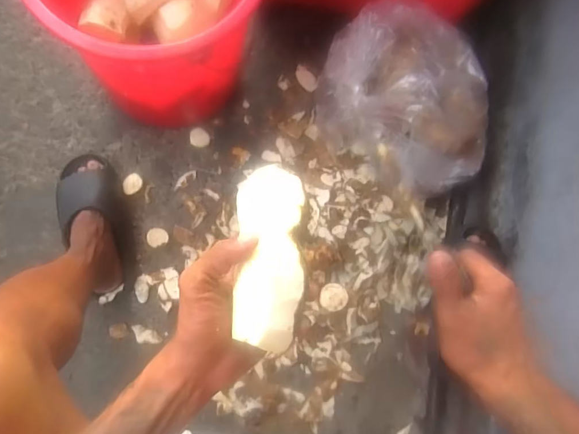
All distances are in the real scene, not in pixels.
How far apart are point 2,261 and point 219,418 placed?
1.476ft

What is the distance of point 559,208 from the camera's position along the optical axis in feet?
2.10

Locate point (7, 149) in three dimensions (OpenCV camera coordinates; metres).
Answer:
(-0.489, -0.116, 0.740)

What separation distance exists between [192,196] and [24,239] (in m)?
0.29

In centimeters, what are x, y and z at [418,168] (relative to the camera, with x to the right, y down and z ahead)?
(21.3, -7.8, 74.3)

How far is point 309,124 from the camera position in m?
0.82

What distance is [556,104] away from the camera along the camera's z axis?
2.314 ft

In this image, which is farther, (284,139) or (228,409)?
(284,139)

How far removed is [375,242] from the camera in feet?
2.47

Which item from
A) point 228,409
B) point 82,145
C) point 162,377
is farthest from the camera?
point 82,145

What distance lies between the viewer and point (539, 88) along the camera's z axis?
75.6cm

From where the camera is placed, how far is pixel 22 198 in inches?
28.65

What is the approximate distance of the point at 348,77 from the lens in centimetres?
71.9

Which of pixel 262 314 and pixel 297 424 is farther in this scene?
pixel 297 424

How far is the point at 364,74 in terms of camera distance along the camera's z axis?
0.72m

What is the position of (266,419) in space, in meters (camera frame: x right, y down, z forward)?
(-0.040, 0.342, 0.702)

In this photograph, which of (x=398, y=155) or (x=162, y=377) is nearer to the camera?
(x=162, y=377)

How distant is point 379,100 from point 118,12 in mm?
412

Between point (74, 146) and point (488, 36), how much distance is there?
81.5cm

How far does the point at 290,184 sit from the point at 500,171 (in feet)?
1.87

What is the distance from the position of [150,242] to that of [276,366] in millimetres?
303

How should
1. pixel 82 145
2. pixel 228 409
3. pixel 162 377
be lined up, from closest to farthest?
pixel 162 377, pixel 228 409, pixel 82 145

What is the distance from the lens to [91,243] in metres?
0.63
